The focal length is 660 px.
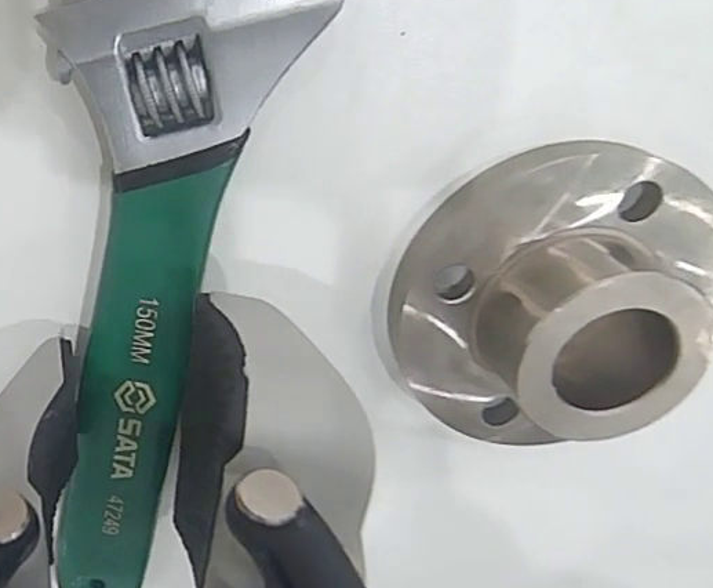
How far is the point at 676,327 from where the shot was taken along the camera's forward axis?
0.113 metres

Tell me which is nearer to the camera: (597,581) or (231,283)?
(231,283)

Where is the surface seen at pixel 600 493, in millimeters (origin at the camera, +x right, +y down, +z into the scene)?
(51, 44, 158)

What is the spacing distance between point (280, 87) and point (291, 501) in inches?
2.52

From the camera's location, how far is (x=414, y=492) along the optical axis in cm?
14.9

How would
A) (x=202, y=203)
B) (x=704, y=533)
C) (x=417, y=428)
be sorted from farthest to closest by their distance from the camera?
1. (x=704, y=533)
2. (x=417, y=428)
3. (x=202, y=203)

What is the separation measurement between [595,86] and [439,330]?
0.148 ft

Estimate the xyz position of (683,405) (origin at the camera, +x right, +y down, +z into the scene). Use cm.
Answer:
(6.3, 2.3, 15.1)

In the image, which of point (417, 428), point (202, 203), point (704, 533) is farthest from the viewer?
point (704, 533)

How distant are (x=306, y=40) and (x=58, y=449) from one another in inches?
2.82

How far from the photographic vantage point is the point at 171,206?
0.105 meters

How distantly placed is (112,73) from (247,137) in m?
0.023

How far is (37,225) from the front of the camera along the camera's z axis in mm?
108

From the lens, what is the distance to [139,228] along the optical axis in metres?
0.105

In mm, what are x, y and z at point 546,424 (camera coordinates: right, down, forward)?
(29, 21, 117)

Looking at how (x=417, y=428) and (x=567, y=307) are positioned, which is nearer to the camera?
(x=567, y=307)

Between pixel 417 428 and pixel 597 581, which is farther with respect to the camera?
pixel 597 581

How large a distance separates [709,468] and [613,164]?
0.253 ft

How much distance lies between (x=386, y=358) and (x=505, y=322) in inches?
1.02

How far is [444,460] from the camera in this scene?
5.77 inches

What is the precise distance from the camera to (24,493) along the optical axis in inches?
3.13

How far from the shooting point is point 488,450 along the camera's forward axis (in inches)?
5.82

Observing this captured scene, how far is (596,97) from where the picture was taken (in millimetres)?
120
